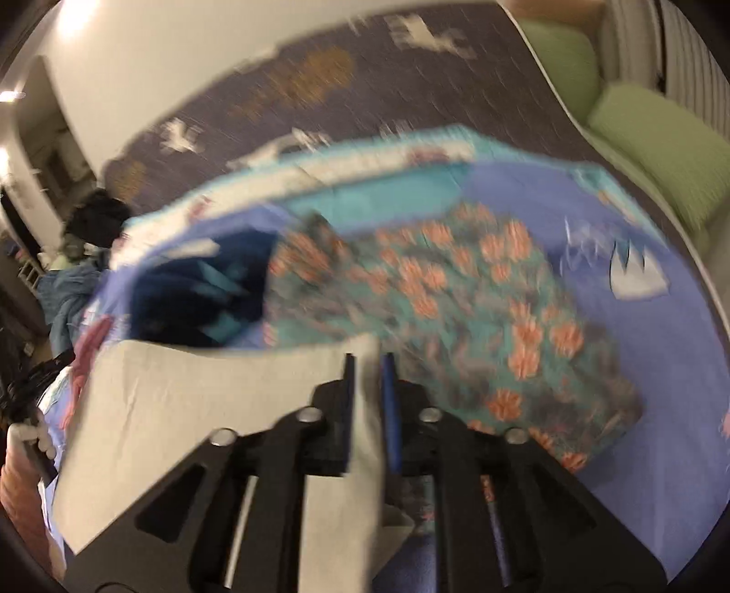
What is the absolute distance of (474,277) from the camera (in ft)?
0.626

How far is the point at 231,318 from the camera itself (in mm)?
248

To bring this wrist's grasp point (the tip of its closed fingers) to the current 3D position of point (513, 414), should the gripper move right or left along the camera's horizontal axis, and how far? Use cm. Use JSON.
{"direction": "right", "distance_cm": 7.3}

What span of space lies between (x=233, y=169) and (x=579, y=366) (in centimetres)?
81.3

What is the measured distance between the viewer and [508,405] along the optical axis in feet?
0.396

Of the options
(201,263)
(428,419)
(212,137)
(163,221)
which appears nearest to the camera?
(428,419)

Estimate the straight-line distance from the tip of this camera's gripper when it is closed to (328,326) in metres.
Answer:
0.069

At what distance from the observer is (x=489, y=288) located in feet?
0.582

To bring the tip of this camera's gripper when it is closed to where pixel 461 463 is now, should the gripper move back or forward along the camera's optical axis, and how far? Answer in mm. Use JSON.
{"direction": "back", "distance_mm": 72}

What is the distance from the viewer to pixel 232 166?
0.675 metres

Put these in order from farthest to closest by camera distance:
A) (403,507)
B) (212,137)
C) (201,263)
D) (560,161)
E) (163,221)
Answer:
(212,137), (163,221), (560,161), (201,263), (403,507)

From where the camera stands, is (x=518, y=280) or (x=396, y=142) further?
(x=396, y=142)

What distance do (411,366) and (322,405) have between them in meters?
0.080

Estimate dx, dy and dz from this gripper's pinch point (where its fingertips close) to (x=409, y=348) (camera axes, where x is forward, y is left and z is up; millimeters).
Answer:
(38, -26, 0)

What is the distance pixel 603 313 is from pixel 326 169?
55.6 centimetres

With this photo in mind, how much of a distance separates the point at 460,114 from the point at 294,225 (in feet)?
1.898

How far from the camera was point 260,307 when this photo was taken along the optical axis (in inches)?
10.30

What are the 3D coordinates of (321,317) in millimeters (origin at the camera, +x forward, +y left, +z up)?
(199, 32, -20)

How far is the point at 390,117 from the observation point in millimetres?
619

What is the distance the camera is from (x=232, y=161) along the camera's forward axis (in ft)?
2.318

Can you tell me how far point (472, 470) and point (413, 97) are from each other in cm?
80.0

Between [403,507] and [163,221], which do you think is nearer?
[403,507]

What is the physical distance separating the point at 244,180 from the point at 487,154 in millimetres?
551

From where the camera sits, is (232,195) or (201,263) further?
(232,195)

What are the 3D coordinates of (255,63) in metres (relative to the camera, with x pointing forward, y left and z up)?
(0.697, 0.396, 0.809)

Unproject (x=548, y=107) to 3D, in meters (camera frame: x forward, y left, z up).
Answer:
(0.532, -0.511, 0.507)

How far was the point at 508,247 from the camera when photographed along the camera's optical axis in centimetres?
19.6
